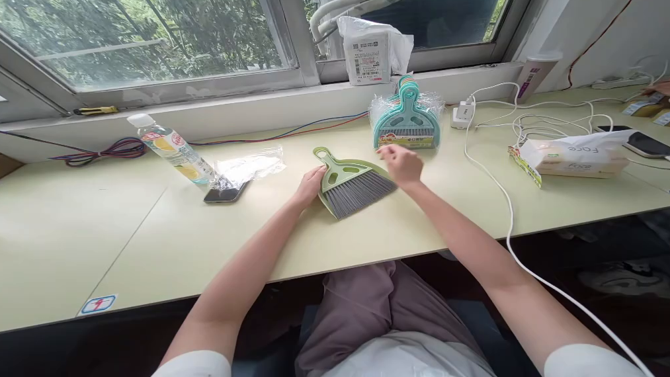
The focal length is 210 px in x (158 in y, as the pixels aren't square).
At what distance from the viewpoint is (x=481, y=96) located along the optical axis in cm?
63.4

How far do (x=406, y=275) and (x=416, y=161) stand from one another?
34.8cm

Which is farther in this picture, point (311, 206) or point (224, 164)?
point (224, 164)

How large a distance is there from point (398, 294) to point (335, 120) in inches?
24.56

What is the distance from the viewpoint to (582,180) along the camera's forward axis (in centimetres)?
39.2

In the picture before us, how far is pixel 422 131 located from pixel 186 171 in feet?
1.87

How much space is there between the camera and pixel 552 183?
39.1 centimetres

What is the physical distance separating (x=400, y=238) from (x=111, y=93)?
931 millimetres

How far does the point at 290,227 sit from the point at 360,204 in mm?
142

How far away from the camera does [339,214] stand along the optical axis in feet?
1.34

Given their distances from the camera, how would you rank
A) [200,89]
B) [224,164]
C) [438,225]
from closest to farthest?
[438,225], [224,164], [200,89]

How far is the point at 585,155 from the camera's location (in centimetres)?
36.6

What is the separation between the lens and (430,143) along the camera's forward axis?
0.52 metres

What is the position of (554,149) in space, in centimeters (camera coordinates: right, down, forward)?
(44.4, -10.3, 38.3)

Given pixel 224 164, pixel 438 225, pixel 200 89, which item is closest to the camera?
pixel 438 225

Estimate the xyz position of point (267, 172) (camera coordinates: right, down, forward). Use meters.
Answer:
(-0.163, -0.054, 0.524)

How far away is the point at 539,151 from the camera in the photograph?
395 mm

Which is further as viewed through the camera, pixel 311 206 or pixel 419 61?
pixel 419 61

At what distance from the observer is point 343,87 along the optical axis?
612 mm

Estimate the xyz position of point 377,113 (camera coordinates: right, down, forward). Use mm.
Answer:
(105, -248, 493)

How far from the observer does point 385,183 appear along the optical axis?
0.45 m

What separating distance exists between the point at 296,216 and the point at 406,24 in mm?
1592

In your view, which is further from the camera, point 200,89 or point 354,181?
point 200,89
